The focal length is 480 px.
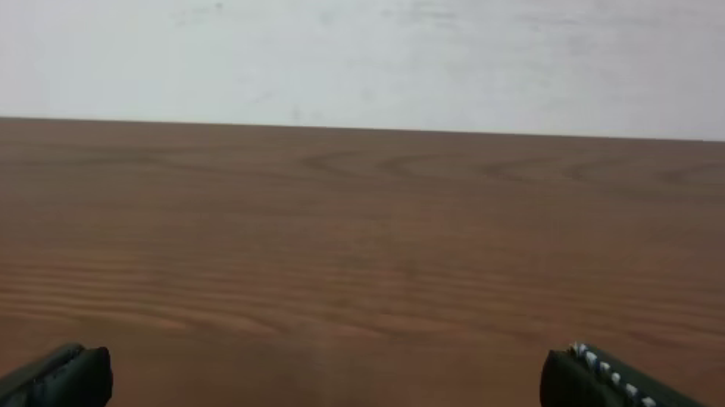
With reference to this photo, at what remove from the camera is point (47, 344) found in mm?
295

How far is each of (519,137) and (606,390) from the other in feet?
1.900

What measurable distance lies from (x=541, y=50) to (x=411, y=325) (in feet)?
1.316

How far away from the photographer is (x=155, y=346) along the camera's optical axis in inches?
11.88

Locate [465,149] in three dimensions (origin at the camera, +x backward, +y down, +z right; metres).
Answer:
(-0.583, -0.065, 0.122)

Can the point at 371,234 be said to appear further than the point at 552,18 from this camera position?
No

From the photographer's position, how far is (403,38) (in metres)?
0.565

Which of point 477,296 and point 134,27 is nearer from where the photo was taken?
point 477,296

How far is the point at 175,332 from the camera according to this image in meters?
0.313

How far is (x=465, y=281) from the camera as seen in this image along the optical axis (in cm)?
37.6

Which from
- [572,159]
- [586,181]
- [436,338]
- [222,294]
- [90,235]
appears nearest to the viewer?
[436,338]

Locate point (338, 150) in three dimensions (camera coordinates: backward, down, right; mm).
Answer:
(-562, -62, -29)

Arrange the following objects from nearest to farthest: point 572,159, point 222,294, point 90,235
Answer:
point 222,294 < point 90,235 < point 572,159

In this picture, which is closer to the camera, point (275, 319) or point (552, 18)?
point (275, 319)

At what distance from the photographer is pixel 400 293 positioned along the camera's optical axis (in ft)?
1.181

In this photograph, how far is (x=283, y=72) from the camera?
58.2 cm

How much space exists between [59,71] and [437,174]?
0.483 m

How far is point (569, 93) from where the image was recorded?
60.5cm

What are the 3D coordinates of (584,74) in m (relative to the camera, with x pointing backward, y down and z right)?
(-0.593, -0.156, 0.267)

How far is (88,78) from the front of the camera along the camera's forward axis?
578 millimetres

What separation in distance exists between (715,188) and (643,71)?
162mm

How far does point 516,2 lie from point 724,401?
42.8cm

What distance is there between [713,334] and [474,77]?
36.3 centimetres
